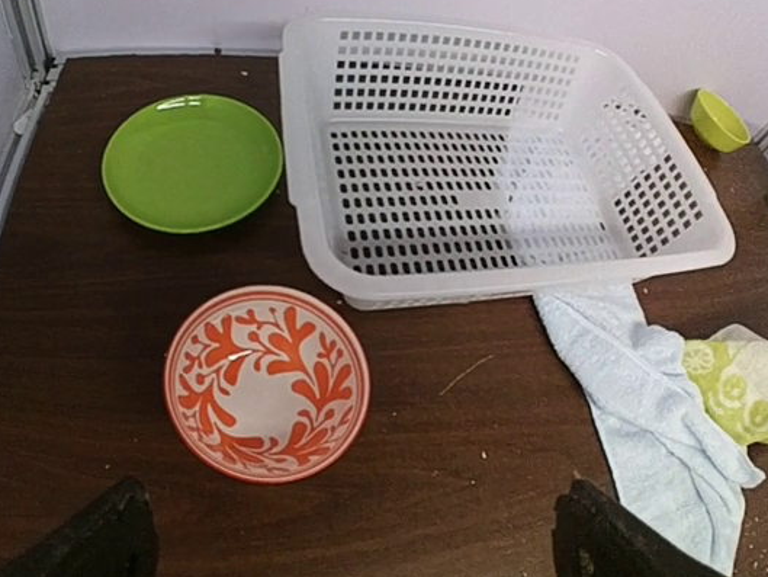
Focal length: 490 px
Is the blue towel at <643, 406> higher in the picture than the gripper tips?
Yes.
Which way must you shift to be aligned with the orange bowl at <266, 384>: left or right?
left
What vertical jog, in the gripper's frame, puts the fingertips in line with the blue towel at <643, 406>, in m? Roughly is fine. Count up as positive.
-0.16
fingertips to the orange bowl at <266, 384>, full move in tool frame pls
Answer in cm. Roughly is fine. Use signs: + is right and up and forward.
(-6, -11, 18)
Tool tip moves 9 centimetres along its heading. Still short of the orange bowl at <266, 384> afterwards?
Yes.
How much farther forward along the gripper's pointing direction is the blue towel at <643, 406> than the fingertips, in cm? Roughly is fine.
19
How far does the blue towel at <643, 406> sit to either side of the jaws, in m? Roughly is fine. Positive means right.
0.23
